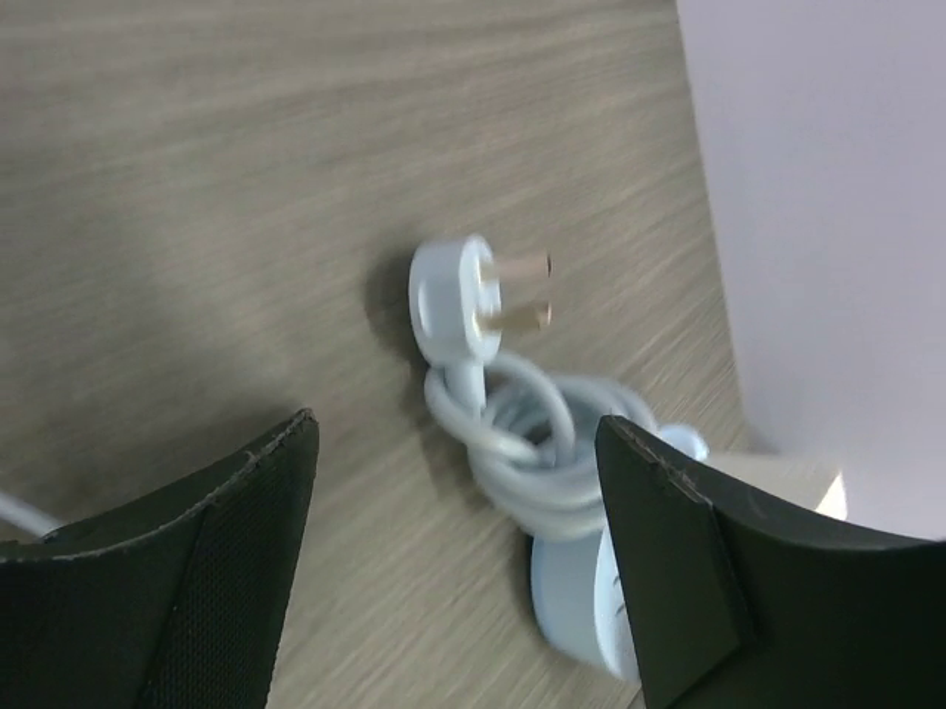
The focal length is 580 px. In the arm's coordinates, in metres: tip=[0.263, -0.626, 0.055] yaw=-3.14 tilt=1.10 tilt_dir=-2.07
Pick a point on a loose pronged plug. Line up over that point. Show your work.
Loose pronged plug: pixel (469, 294)
Going straight down, the gripper lands at: (386, 420)
Gap right in the image ≈ 0.008 m
Gap up in the image ≈ 0.035 m
Image right, in the arm's axes = (cos(yaw), sin(yaw)) = (cos(-3.14), sin(-3.14)) = (-1.000, -0.002)
Image up, in the arm's axes = (-sin(yaw), cos(yaw)) = (0.002, -1.000)
Move = gap right × image right + gap up × image up = 0.008 × (-1.000, -0.002) + 0.035 × (0.002, -1.000) = (-0.008, -0.035) m
Target = tip + move = (0.263, -0.626) + (-0.008, -0.035) = (0.255, -0.661) m
Length of the move = √((-0.008)² + (-0.035)²) = 0.036 m
Lined up before the move (within 0.02 m)? 0.036 ≥ 0.02, so no
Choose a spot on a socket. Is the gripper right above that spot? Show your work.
Socket: pixel (589, 621)
Going straight down, the gripper lands at: (386, 420)
Gap right in the image ≈ 0.069 m
Gap up in the image ≈ -0.073 m
Image right, in the arm's axes = (cos(yaw), sin(yaw)) = (cos(-3.14), sin(-3.14)) = (-1.000, -0.002)
Image up, in the arm's axes = (-sin(yaw), cos(yaw)) = (0.002, -1.000)
Move = gap right × image right + gap up × image up = 0.069 × (-1.000, -0.002) + (-0.073) × (0.002, -1.000) = (-0.069, 0.073) m
Target = tip + move = (0.263, -0.626) + (-0.069, 0.073) = (0.194, -0.553) m
Length of the move = √((-0.069)² + 0.073²) = 0.100 m
Lined up (within 0.02 m)? 0.100 ≥ 0.02, so no
